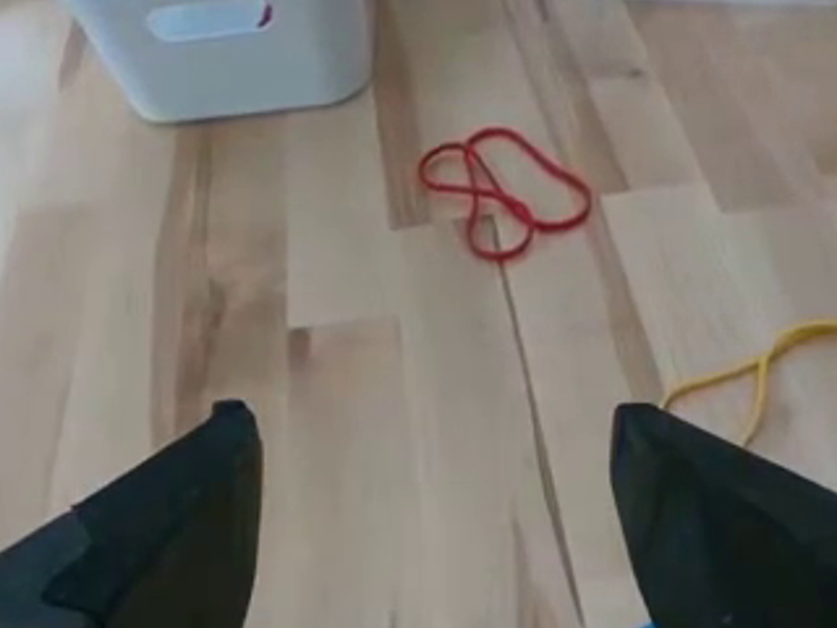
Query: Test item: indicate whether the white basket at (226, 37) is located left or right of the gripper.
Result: Left
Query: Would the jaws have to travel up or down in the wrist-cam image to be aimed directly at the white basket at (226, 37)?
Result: Up
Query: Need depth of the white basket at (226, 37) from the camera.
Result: About 37.8 cm
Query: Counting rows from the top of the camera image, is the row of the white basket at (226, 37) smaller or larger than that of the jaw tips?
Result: Smaller
